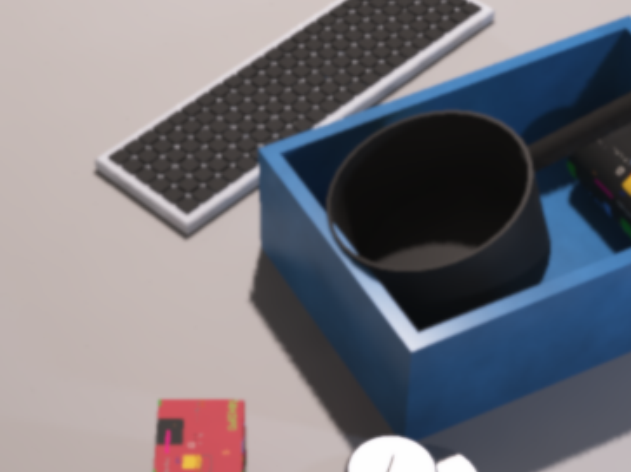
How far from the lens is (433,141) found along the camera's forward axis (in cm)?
145.1

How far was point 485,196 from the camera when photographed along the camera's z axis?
1474 millimetres

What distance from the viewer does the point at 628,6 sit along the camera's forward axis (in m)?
1.781

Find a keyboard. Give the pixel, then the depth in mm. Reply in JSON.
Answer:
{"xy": [292, 92], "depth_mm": 1660}

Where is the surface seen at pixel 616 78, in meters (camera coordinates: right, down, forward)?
(0.279, -0.146, 1.608)

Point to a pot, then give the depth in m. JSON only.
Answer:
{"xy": [468, 196], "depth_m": 1.480}

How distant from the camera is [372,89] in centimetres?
166.8

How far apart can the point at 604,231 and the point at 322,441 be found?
1.149ft

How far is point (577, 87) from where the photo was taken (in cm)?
158.8

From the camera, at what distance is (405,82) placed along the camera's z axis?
1.697 metres

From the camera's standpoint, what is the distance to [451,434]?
138.5 centimetres

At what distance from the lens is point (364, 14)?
5.726 ft

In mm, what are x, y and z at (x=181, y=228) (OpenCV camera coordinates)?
(-123, -7, 1545)
